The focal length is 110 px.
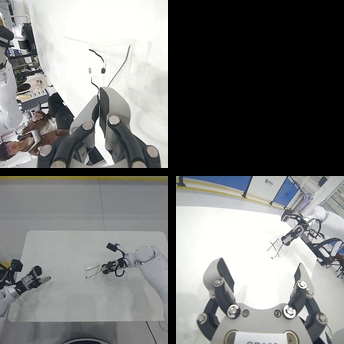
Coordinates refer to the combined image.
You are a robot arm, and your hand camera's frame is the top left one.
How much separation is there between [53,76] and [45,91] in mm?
2616

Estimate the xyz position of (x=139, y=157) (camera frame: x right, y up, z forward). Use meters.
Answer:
(0.030, -0.041, 0.055)

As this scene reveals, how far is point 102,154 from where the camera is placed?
1.001ft

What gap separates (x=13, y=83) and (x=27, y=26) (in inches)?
86.37

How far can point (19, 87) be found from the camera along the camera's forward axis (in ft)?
6.458

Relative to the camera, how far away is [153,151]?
0.190ft

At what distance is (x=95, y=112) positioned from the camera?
0.098 m

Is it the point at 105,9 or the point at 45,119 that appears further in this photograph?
the point at 45,119

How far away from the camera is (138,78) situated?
0.124 metres

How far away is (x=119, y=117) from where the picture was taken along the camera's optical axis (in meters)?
0.083

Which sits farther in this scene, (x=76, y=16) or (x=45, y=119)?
(x=45, y=119)

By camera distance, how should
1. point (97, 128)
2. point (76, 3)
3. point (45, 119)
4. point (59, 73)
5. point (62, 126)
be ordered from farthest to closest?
point (45, 119)
point (62, 126)
point (59, 73)
point (97, 128)
point (76, 3)

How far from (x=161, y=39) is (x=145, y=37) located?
0.052 ft

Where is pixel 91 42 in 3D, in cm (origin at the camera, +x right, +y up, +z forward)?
(1.1, 6.7, 18.5)

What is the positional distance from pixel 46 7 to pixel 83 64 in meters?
0.201

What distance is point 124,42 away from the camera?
0.412ft

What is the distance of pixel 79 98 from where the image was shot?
12.37 inches

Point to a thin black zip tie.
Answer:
(94, 84)
